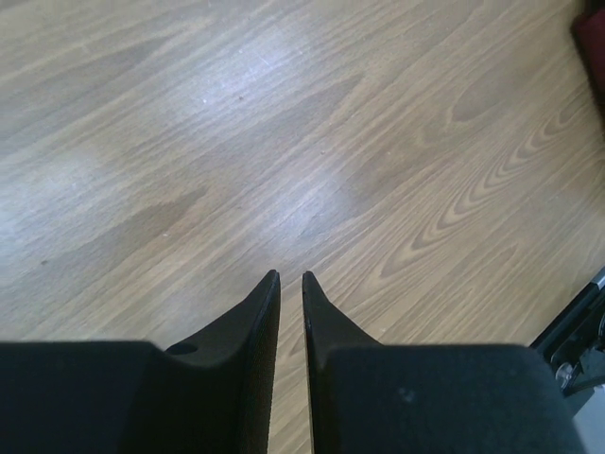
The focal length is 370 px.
Along the camera's viewing axis, the point at x=19, y=361 is 32 millimetres out.
Comparing the point at x=393, y=327 with the point at x=192, y=87, the object at greater depth is the point at x=393, y=327.
Comparing the point at x=262, y=180 and the point at x=514, y=191, the smaller distance from the camera belongs to the point at x=262, y=180.
Along the camera's viewing axis, the point at x=395, y=88 is 267 millimetres out.
The estimated depth of the point at x=447, y=87 from the camera is 287 millimetres.
The actual distance between the point at x=393, y=327 and the point at x=262, y=180 is close to 163 millimetres.
The distance from the point at x=514, y=191 to the point at x=192, y=87 is 291 millimetres.
